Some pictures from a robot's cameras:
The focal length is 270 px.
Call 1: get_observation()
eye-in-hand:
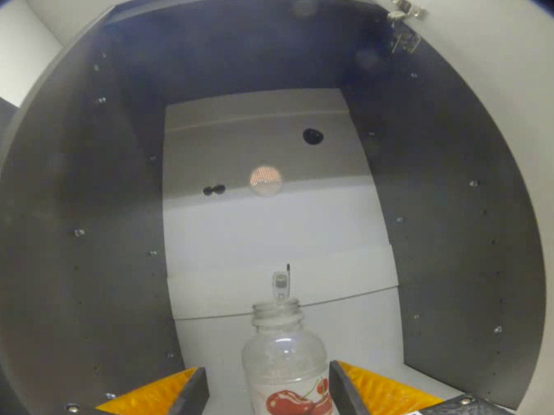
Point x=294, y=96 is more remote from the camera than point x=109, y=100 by 27 centimeters.
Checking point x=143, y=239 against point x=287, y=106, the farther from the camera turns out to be point x=287, y=106.
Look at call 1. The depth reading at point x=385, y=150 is 42 centimeters.
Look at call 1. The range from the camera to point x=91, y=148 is 23 centimeters.
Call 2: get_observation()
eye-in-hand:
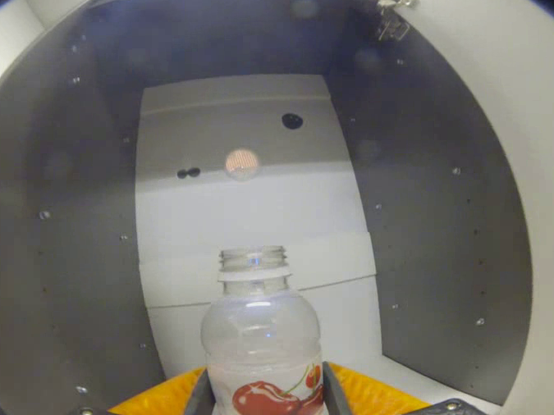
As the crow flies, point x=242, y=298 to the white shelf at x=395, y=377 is 37 centimeters.
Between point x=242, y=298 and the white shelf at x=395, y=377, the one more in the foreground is point x=242, y=298.
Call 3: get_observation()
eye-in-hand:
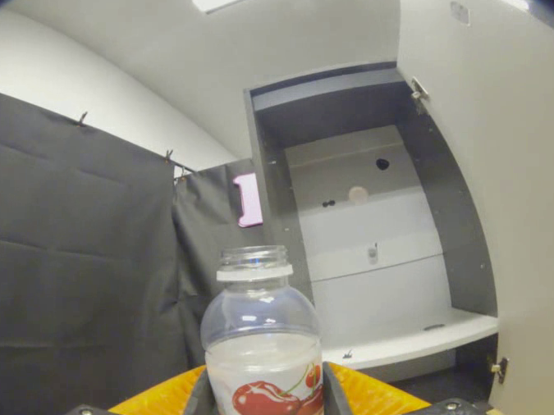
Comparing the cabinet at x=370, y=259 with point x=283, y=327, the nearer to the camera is point x=283, y=327.
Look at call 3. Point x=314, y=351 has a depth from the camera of 10 centimeters.
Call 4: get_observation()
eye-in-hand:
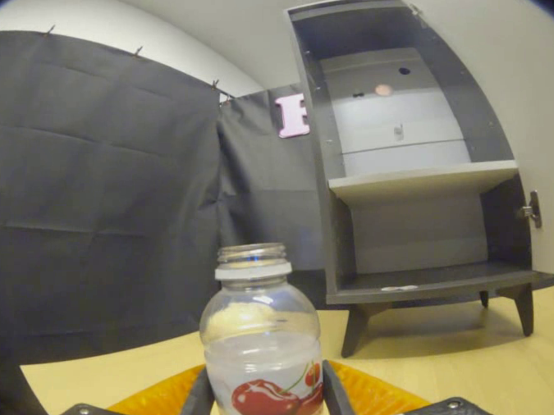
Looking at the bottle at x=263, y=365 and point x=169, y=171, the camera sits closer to the bottle at x=263, y=365.
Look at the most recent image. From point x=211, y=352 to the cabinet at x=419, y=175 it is 23 centimeters.
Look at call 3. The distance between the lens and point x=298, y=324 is 10 centimeters.
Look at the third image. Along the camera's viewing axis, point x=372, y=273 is 40 centimeters out.
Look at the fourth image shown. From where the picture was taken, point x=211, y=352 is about 10 centimeters away.
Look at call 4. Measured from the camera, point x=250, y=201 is 70 centimeters away.
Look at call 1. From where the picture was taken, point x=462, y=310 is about 25 centimeters away.
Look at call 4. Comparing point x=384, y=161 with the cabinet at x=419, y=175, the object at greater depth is point x=384, y=161.
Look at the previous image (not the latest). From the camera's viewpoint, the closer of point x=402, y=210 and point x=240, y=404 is point x=240, y=404.
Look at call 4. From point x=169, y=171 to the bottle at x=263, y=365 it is 65 centimeters.
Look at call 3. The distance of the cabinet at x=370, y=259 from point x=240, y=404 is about 37 centimeters.
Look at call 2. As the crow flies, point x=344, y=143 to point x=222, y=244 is 31 centimeters.
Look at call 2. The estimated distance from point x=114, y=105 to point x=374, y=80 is 40 centimeters.
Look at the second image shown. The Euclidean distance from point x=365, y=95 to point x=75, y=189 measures 44 centimeters.
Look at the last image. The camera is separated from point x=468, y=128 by 30 centimeters.
